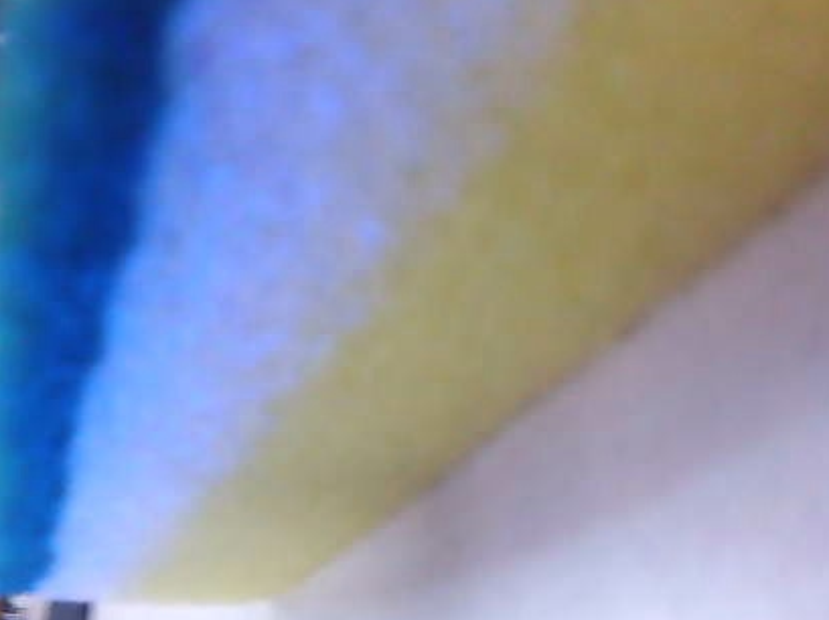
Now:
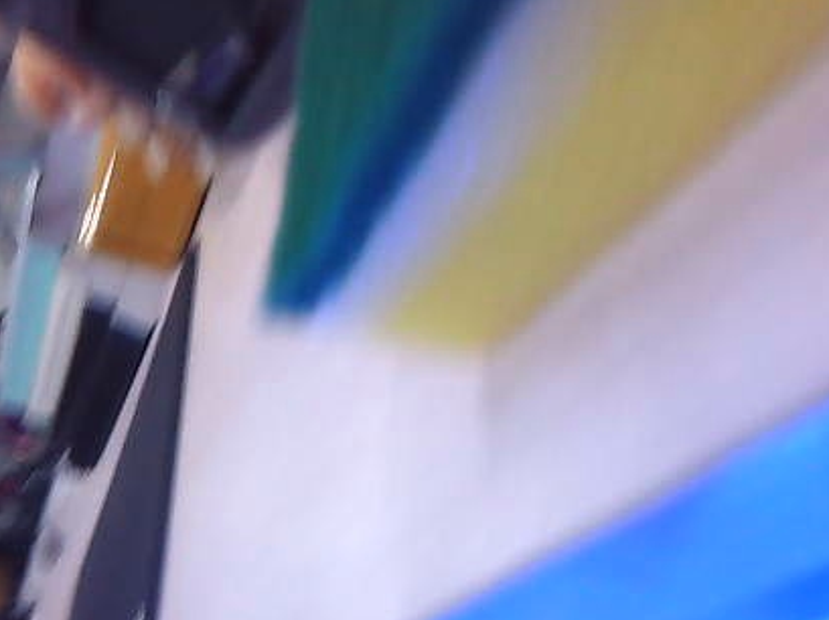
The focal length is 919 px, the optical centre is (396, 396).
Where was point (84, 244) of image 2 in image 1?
hidden
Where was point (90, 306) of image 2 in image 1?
hidden
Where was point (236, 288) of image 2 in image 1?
hidden
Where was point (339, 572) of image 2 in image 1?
out of view
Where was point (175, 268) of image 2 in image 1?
hidden
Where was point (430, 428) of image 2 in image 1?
out of view
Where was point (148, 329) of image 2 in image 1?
hidden
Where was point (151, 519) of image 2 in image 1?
hidden
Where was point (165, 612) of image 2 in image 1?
out of view
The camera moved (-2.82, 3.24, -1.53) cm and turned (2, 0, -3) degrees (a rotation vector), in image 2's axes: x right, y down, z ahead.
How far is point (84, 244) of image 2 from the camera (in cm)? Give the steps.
In image 1: hidden, so can't triangulate
Estimated depth ≈ 55.2 cm
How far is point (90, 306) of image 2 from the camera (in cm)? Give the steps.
In image 1: hidden, so can't triangulate
Estimated depth ≈ 64.3 cm
